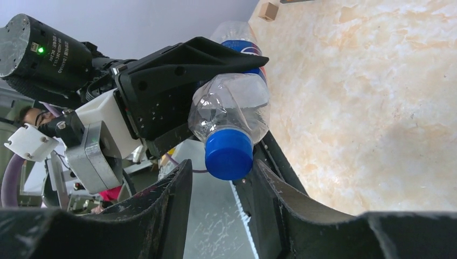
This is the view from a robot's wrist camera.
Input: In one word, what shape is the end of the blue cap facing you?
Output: Round
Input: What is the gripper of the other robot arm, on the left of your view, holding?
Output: A clear plastic bottle
Input: Distance, please: fingertips to the dark blue cap located at (228,154).
Output: ~1.6 cm
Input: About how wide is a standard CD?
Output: A standard CD is about 12 centimetres across.
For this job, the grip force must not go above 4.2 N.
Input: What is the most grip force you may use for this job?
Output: 4.2 N
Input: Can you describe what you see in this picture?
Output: Another robot arm with a black gripper holds a clear plastic bottle with a blue cap beside a pale, marble-patterned table, with my own gripper fingers at the bottom of the view.
